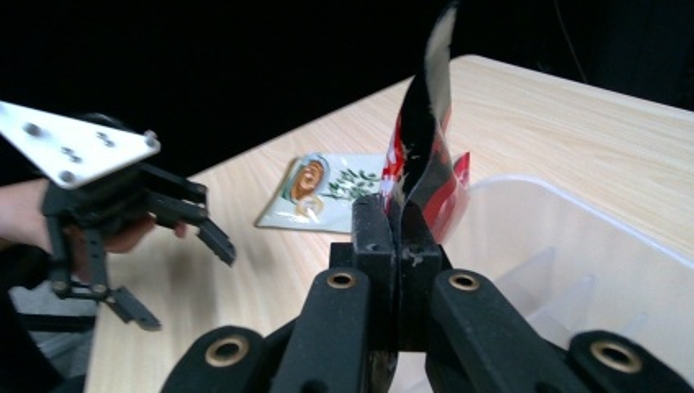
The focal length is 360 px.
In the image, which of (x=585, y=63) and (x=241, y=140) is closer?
(x=241, y=140)

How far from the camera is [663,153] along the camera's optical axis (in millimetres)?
322

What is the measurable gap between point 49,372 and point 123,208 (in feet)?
0.968

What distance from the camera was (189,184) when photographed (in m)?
0.298

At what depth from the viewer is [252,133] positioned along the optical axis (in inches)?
39.59

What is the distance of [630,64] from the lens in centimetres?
112.2

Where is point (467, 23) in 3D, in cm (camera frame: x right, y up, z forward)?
(40.6, 58.1, 119.0)

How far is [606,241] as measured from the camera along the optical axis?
17.4 centimetres

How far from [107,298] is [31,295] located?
133.1cm

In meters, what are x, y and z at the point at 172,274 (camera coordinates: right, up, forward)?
(-0.176, -0.079, 0.359)

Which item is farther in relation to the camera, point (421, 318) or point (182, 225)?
point (182, 225)

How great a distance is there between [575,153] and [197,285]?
0.391 meters

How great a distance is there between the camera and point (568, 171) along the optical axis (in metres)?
0.334

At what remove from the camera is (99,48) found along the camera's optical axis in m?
0.783

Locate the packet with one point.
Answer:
(421,154)

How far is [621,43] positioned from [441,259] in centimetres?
142.6

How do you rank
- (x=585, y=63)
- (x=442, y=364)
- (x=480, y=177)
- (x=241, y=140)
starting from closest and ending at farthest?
(x=442, y=364), (x=480, y=177), (x=241, y=140), (x=585, y=63)

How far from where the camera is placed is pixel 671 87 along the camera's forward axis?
3.536 ft
